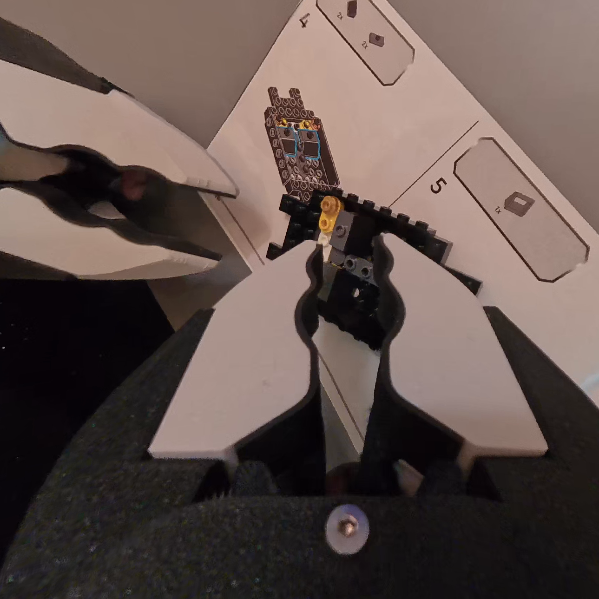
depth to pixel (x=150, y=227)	0.25 m
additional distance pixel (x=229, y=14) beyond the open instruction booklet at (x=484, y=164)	0.06 m
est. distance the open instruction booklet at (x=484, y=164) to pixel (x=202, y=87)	0.15 m
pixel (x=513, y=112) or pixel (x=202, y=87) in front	pixel (x=513, y=112)
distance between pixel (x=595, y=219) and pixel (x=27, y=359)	0.29 m
